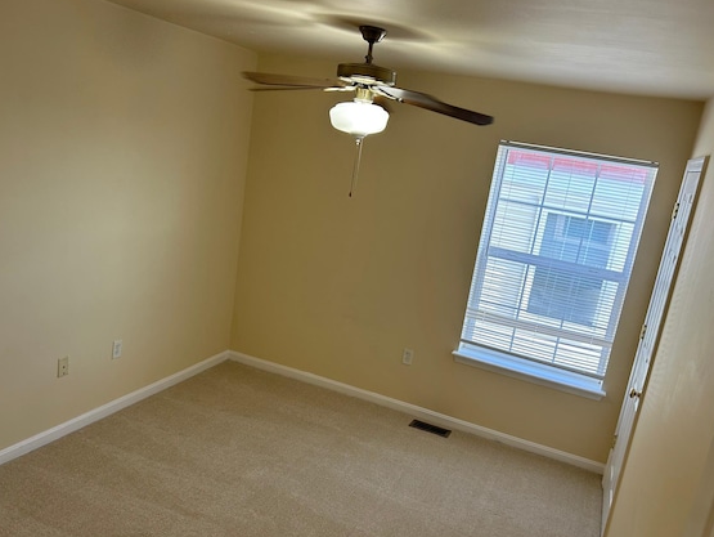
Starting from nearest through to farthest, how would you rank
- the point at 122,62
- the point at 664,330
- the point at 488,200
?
the point at 664,330, the point at 122,62, the point at 488,200

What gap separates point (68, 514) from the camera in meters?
2.76

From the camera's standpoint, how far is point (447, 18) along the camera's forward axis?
2188 millimetres

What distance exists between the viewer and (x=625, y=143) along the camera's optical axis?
3.52m

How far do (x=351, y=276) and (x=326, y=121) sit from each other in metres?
1.15

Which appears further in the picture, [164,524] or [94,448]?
[94,448]

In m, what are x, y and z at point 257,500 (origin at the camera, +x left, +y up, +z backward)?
(0.53, -1.24, -3.08)

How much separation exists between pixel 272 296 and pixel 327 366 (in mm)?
715

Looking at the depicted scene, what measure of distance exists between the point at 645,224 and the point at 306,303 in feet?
8.10

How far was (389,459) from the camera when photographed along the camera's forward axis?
368cm

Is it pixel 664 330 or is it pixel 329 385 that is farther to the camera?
pixel 329 385

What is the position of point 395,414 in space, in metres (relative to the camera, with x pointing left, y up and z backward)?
(-0.29, -1.10, -4.33)

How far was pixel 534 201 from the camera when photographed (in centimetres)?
382

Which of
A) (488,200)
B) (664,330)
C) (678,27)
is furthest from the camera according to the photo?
(488,200)

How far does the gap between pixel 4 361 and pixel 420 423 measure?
267 cm

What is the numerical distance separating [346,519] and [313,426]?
3.32 ft

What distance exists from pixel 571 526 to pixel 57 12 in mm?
3788

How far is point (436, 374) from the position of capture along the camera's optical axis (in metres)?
4.24

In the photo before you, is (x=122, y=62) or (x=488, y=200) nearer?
(x=122, y=62)

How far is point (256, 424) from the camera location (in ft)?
12.8

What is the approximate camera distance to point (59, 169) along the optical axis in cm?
305

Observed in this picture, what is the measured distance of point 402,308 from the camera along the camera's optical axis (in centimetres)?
427

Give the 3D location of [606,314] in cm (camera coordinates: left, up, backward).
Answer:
(-163, -30, -375)
